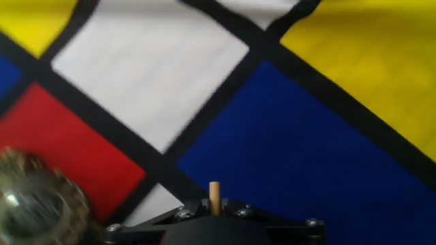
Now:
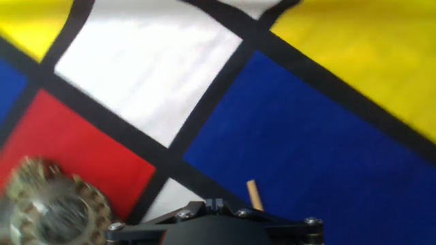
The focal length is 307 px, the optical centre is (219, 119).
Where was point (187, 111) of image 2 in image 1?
[188, 115]
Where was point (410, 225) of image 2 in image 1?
out of view
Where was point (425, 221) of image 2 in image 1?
out of view
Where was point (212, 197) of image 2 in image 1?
hidden
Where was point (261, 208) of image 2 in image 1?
hidden
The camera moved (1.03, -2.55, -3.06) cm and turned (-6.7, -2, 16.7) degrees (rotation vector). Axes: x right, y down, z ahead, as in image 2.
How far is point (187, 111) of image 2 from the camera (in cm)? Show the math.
Match in image 1: (188, 115)
Lens distortion: small
Without the rotation = (188, 115) rotated by (6.7, 2, -16.7) degrees = (193, 87)
Parallax in y = 87 - 111 = -24 px
Pixels from centre = 87 - 119 = -32 px
Depth = (focal length · move down - pixels from centre · move ahead) / parallax = (307 · (-2.55) - (-32) · (-3.06)) / (-24) = (-782.85 - 97.92) / (-24) = -880.77 / (-24) = 36.7 cm
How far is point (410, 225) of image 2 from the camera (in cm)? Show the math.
Match in image 1: out of view, so can't triangulate
Estimated depth ≈ 36.7 cm
